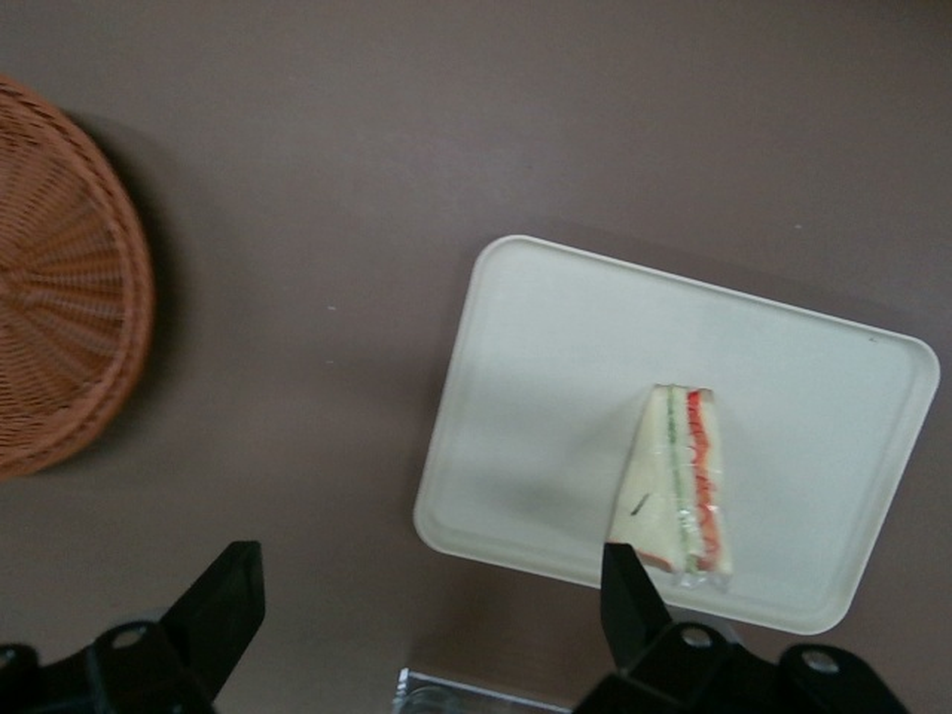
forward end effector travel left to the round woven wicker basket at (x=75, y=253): 293 millimeters
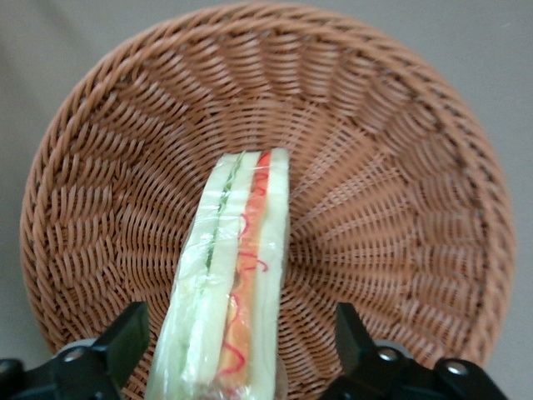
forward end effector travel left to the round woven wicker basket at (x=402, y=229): 63 millimeters
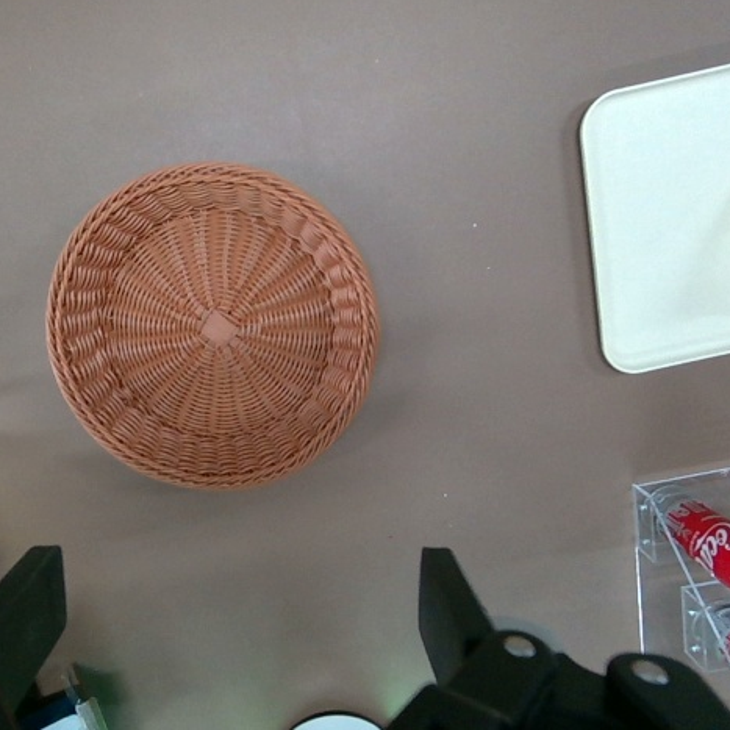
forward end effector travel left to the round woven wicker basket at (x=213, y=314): 423 millimeters
